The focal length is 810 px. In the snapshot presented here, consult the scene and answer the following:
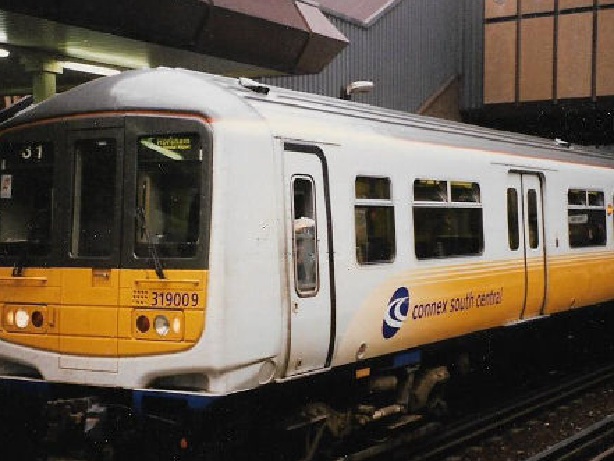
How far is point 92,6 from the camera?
27.9 feet

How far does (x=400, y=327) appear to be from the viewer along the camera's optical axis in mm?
6907

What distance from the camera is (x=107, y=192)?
586 cm

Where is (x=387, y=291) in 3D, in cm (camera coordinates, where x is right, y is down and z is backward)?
(68, 52, -675)

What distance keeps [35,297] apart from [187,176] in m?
1.55

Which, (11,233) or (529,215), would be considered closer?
(11,233)

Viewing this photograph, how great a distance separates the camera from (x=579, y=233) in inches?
394

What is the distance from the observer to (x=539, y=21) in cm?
2168

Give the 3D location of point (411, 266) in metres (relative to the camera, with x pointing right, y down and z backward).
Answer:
(0.92, 0.32, -7.04)

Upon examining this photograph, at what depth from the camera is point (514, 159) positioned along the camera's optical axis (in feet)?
28.9

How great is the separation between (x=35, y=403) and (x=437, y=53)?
1733cm

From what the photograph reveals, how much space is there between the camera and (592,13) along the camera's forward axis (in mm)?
20908

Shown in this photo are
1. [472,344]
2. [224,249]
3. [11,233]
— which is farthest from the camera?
[472,344]

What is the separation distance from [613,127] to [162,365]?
22.8 m

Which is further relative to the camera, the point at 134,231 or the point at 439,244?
the point at 439,244

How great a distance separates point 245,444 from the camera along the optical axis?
6113 millimetres

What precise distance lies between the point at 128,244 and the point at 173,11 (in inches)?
179

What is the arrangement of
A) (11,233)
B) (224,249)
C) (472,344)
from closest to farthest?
(224,249) → (11,233) → (472,344)

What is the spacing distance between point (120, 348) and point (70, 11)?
4.28m

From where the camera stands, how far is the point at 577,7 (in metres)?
21.1

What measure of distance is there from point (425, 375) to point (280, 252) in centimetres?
271

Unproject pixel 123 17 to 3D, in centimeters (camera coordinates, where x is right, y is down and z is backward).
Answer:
(-199, -231, -884)

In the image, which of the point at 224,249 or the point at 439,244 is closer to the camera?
the point at 224,249
